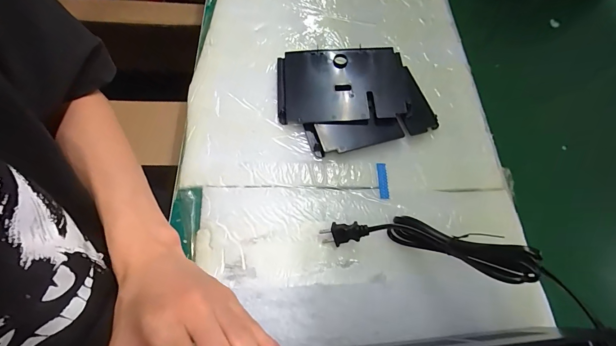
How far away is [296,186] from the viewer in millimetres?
393

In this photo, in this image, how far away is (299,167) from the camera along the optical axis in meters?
0.40

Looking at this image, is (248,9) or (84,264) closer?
(84,264)

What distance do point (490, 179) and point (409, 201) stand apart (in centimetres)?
11.7

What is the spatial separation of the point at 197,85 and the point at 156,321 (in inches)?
13.79

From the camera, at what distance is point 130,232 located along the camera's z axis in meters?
0.26

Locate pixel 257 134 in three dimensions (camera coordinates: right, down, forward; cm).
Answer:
(-6.9, -5.3, 42.6)

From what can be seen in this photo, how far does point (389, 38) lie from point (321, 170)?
265mm

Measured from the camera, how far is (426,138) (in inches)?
16.81

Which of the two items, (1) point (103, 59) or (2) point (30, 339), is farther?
(1) point (103, 59)

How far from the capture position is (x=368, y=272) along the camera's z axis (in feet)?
1.17

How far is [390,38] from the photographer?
506 mm

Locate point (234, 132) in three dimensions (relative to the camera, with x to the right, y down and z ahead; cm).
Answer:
(-10.2, -5.6, 42.7)

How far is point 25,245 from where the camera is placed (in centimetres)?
20.7

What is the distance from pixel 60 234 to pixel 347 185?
0.29 meters

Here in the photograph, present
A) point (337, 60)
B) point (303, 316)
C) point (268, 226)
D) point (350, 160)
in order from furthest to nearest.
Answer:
point (337, 60), point (350, 160), point (268, 226), point (303, 316)

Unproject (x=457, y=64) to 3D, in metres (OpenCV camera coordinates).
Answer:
(0.236, -0.171, 0.490)

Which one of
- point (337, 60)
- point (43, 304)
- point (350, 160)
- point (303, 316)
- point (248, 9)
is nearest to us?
point (43, 304)

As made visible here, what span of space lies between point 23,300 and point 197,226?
0.540 ft

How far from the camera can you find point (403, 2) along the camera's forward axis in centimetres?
53.6

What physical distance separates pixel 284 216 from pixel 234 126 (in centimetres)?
14.8

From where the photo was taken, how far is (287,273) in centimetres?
34.7

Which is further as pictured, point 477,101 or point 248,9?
point 248,9
